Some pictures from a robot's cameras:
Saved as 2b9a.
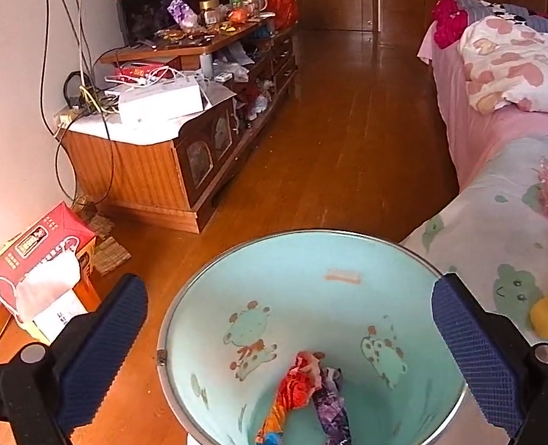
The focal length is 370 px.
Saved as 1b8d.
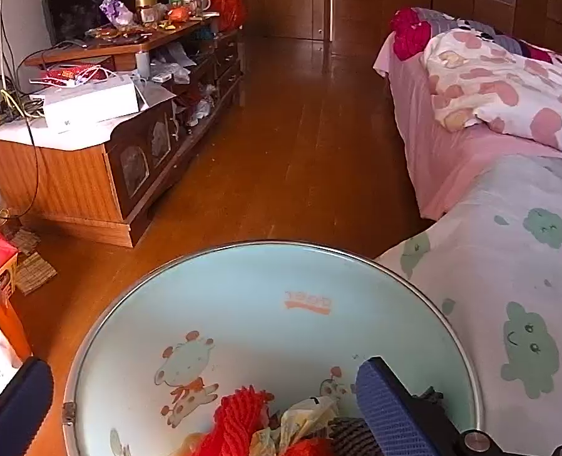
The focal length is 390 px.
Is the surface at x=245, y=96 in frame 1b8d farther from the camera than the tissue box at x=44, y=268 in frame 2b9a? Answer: Yes.
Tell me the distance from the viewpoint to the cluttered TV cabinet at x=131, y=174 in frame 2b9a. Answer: 1141 mm.
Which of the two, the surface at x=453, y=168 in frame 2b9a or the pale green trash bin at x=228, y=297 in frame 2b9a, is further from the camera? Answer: The surface at x=453, y=168 in frame 2b9a.
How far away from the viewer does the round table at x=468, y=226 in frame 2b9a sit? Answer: 303 mm.
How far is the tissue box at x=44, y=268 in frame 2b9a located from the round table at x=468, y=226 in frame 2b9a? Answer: 923 mm.
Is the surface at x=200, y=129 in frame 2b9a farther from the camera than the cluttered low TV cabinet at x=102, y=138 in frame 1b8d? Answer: Yes.
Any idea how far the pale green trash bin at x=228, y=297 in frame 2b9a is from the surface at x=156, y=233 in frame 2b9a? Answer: 1000 mm.
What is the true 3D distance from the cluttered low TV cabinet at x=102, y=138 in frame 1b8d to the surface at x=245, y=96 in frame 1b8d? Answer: 1437 mm.
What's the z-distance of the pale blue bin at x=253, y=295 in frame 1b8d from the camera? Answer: 285 mm.
